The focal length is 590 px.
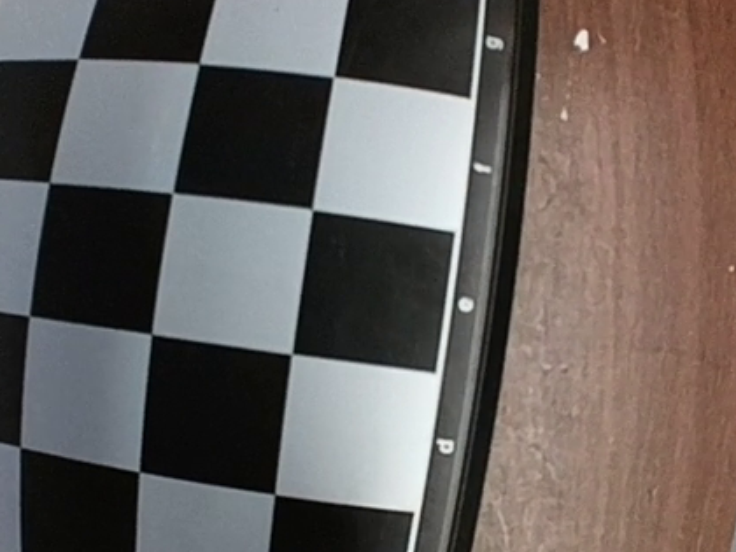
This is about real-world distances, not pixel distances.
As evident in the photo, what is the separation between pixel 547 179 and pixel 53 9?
136mm

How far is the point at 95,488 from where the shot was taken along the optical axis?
12.0 centimetres

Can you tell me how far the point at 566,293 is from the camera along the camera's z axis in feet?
0.483

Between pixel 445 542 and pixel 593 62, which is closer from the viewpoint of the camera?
pixel 445 542

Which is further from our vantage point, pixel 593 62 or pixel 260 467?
pixel 593 62

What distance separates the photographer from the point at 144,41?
0.422ft

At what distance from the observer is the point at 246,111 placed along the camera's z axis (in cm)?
12.9

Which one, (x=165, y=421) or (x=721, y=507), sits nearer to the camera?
(x=165, y=421)

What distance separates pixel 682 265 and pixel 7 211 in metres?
0.176

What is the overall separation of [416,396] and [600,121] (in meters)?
0.091

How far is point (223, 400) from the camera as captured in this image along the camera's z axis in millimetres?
124

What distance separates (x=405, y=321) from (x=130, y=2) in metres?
0.103

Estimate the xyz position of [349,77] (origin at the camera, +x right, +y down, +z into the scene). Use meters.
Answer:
(-0.004, -0.045, 0.131)

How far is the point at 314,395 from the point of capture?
0.410 feet

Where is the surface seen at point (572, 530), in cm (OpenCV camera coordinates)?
(5.6, 6.8, 14.3)

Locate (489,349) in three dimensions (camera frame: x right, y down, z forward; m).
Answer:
(0.027, 0.016, 0.129)

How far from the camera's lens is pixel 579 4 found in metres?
0.154

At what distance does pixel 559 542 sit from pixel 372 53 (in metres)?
0.134

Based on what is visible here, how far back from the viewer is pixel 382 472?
125 millimetres

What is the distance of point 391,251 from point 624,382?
74 millimetres

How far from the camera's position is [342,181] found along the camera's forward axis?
0.129m
